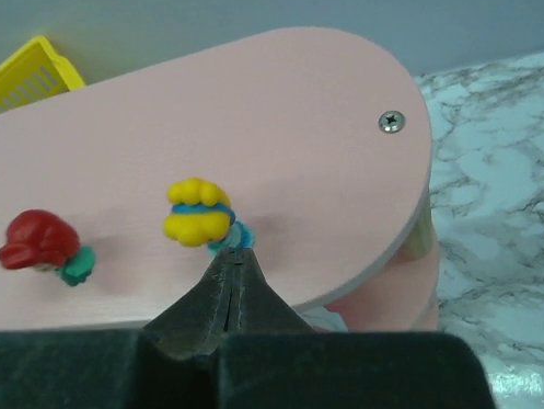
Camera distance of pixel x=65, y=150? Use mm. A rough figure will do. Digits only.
299
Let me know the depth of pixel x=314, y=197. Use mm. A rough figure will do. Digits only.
218
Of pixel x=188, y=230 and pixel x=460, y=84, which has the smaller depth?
pixel x=188, y=230
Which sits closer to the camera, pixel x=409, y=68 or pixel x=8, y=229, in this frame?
pixel x=8, y=229
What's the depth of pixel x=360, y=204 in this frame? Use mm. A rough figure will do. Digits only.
209
